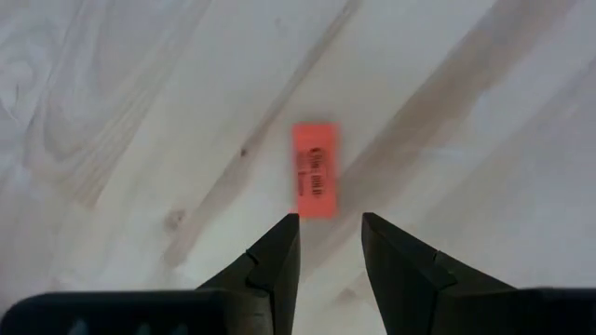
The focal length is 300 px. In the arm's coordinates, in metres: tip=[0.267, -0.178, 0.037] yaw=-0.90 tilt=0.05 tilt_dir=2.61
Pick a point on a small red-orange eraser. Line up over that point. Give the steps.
Small red-orange eraser: pixel (315, 183)
Where the gripper would land: (325, 182)
Gap right in the picture ≈ -0.005 m
Gap up in the picture ≈ -0.001 m
Picture right, in the arm's axes = (cos(yaw), sin(yaw)) = (cos(-0.90), sin(-0.90)) = (0.622, -0.783)
Picture up, in the arm's axes = (-sin(yaw), cos(yaw)) = (0.783, 0.622)
Move = gap right × picture right + gap up × picture up = -0.005 × (0.622, -0.783) + (-0.001) × (0.783, 0.622) = (-0.004, 0.003) m
New position = tip + move = (0.267, -0.178) + (-0.004, 0.003) = (0.263, -0.175) m
Length of the move = √((-0.004)² + 0.003²) = 0.005 m
Lined up already (within 0.02 m)? 0.005 < 0.02, so yes
